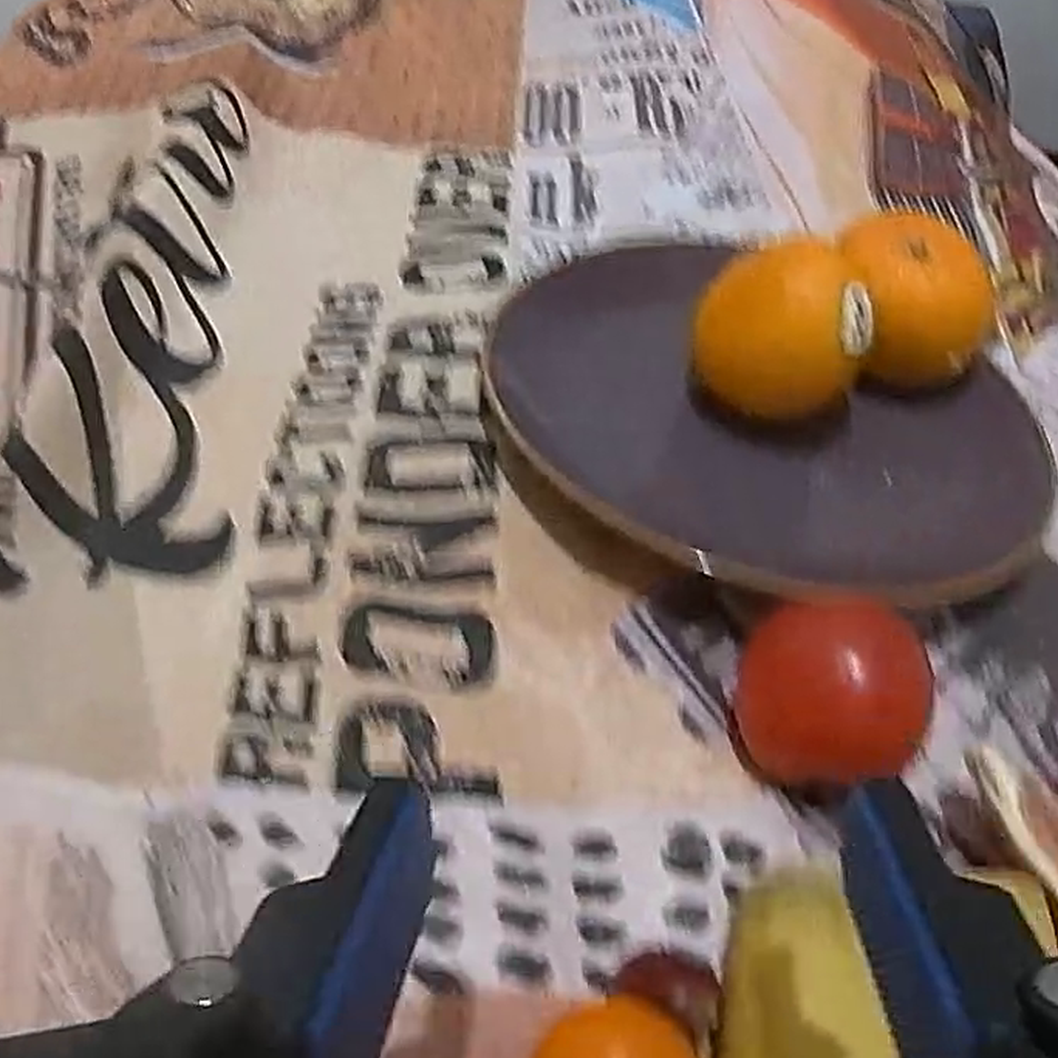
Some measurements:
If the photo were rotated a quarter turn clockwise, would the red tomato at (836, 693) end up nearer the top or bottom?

bottom

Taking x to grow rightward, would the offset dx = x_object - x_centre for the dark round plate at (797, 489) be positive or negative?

positive

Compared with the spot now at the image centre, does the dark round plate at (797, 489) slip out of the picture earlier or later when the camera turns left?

earlier

